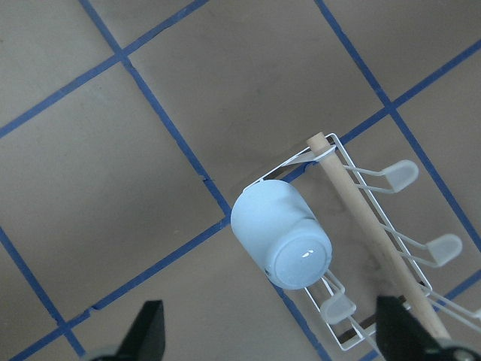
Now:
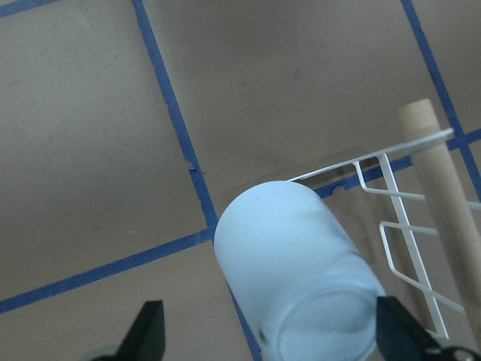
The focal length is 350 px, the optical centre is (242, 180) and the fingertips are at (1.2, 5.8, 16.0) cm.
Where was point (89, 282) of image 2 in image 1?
[158, 270]
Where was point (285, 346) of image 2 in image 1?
[278, 273]
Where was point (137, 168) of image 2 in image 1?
[168, 188]
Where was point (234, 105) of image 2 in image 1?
[221, 127]
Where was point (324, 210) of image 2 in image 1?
[291, 194]
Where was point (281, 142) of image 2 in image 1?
[260, 144]
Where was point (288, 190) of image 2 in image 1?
[268, 186]
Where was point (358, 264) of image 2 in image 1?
[309, 223]
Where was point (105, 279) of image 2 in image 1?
[168, 266]
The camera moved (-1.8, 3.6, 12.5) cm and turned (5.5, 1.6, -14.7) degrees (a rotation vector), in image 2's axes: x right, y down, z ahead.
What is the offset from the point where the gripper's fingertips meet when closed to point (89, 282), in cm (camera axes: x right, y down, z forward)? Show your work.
In image 1: (158, 270)
Lens distortion: small
Without the rotation = (158, 270) rotated by (-5.5, -1.6, 14.7) degrees = (120, 281)
Disparity in x = 120 - 89 = 31 px
Pixels from centre = 120 - 242 = -122 px
Depth = (focal length * move right - pixels from centre * move ahead) / disparity = (350 * (-1.8) - (-122) * 12.5) / 31 = (-630 - (-1525)) / 31 = 895 / 31 = 28.9 cm
Right of the camera = (x - centre x) * depth / focal length = (89 - 242) * 28.9 / 350 = -12.6 cm
Down from the camera = (y - centre y) * depth / focal length = (282 - 180) * 28.9 / 350 = 8.4 cm
Offset = (right, down, depth) - fingertips = (-12.6, 8.4, 28.9) - (1.2, 5.8, 16.0) = (-13.8, 2.6, 12.9) cm
Is that point where the fingertips would close? no
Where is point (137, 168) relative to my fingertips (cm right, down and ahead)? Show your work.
In image 1: (168, 188)
Lens distortion: small
Without the rotation = (168, 188) rotated by (-5.5, -1.6, 14.7) degrees = (154, 201)
Disparity in y = 201 - 168 = 33 px
Pixels from centre = 201 - 180 = 21 px
Depth = (focal length * move down - pixels from centre * move ahead) / disparity = (350 * 3.6 - 21 * 12.5) / 33 = (1260 - 262.5) / 33 = 997.5 / 33 = 30.2 cm
Right of the camera = (x - centre x) * depth / focal length = (137 - 242) * 30.2 / 350 = -9.1 cm
Down from the camera = (y - centre y) * depth / focal length = (168 - 180) * 30.2 / 350 = -1.0 cm
Offset = (right, down, depth) - fingertips = (-9.1, -1.0, 30.2) - (1.2, 5.8, 16.0) = (-10.3, -6.8, 14.2) cm
Is that point where the fingertips would close? no
